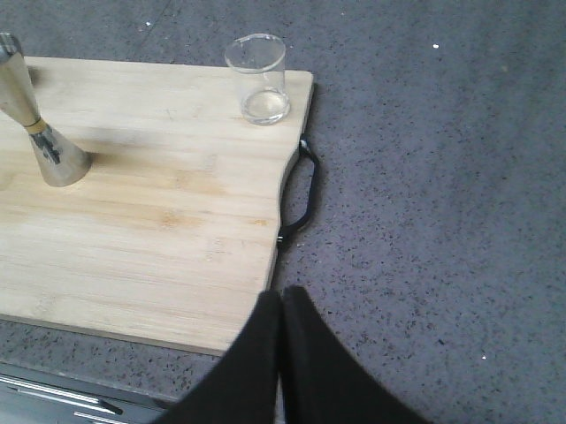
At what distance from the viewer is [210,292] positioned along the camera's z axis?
0.29 metres

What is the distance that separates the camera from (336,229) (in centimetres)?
33.4

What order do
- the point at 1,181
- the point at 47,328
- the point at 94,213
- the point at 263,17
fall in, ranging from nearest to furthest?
1. the point at 47,328
2. the point at 94,213
3. the point at 1,181
4. the point at 263,17

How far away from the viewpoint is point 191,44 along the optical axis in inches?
19.43

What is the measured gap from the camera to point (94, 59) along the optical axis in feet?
1.60

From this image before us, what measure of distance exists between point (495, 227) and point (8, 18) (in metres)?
0.61

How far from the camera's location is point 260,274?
0.973 ft

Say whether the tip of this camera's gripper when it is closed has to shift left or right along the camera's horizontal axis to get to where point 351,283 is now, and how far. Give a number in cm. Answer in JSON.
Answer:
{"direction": "right", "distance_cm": 4.5}

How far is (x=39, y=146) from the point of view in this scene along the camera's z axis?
0.34m

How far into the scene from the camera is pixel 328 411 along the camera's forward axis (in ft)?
0.21

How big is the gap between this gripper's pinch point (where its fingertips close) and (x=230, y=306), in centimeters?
17.4

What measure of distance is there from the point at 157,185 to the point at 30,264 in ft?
0.35

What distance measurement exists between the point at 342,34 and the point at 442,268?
29.9cm

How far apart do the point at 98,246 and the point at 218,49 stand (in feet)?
0.88

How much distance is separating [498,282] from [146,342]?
0.784 feet

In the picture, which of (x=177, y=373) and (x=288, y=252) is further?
(x=288, y=252)

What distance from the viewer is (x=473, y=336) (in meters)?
0.28

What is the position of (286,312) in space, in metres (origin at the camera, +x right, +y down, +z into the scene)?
(0.000, 0.025, 0.099)

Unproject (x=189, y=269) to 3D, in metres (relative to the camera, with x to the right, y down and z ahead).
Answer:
(-0.068, 0.047, 0.302)

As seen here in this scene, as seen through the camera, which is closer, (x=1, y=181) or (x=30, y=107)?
(x=30, y=107)

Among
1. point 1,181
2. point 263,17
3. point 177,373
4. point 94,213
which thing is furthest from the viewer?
point 263,17

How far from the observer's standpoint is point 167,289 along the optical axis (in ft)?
0.96

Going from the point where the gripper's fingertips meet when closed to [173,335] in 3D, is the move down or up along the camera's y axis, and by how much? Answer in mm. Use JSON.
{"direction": "down", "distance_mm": 51}

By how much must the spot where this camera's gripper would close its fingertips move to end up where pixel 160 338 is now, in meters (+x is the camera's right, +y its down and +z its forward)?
(-0.079, 0.053, 0.154)

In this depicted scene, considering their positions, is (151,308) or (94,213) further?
(94,213)

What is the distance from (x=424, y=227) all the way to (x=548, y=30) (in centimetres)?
29.7

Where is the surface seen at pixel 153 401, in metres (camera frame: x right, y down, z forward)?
(-0.082, 0.123, 0.270)
